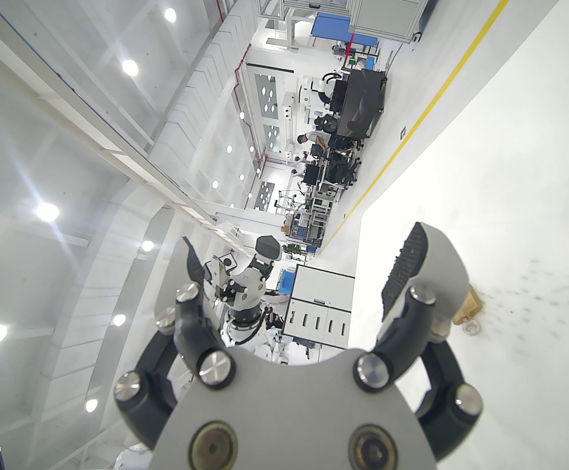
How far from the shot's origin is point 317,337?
2.04 meters

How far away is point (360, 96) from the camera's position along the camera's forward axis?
3853 millimetres

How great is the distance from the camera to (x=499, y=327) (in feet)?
0.72

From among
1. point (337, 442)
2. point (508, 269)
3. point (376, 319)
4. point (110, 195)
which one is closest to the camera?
point (337, 442)

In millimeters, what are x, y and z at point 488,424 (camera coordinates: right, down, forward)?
(211, 212, 196)

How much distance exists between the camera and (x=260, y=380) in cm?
7.1

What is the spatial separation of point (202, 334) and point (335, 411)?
0.181ft

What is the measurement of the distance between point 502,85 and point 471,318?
1.079ft

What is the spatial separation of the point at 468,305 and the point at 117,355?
5.78 meters

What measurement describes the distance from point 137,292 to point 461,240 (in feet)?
17.99

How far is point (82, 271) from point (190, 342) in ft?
15.75

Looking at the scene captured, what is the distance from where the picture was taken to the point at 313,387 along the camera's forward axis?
68 millimetres

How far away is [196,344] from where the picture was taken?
8.1 cm

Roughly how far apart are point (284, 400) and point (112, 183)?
16.631ft

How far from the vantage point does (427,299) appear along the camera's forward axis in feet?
0.29

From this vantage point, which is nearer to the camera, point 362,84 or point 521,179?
point 521,179

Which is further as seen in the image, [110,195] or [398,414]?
[110,195]

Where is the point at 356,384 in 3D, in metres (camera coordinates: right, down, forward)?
(0.023, 0.053, 0.069)

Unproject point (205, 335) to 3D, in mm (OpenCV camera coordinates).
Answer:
(-34, 45, 84)

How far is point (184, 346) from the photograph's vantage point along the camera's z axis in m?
0.08

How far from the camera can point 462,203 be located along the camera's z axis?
1.056 feet

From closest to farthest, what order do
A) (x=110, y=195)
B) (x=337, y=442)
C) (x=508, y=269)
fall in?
(x=337, y=442)
(x=508, y=269)
(x=110, y=195)
